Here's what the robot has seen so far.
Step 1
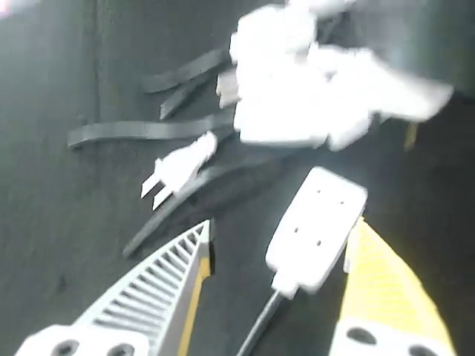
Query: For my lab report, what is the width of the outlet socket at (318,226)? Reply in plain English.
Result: Around 0.032 m across.
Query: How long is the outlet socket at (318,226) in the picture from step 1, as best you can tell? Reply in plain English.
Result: Roughly 0.065 m at its longest.
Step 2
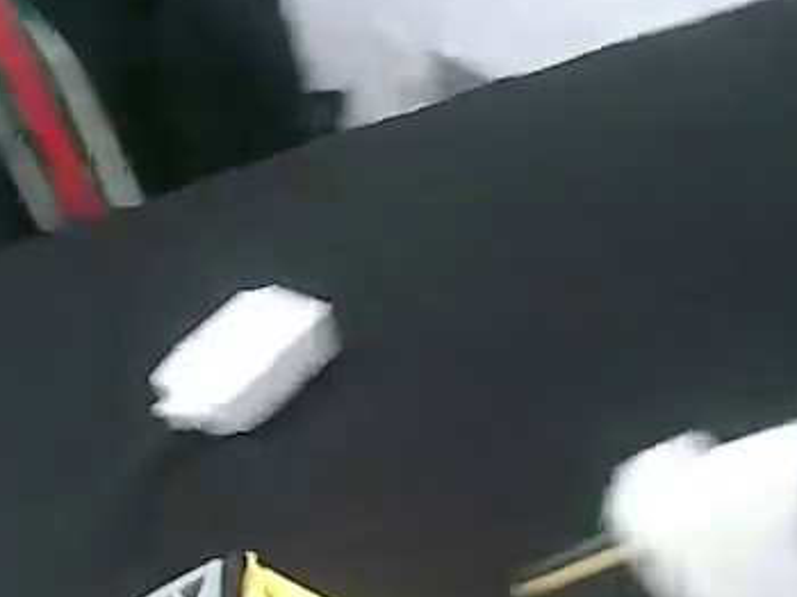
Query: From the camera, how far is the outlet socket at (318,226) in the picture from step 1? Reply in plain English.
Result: Around 0.162 m.
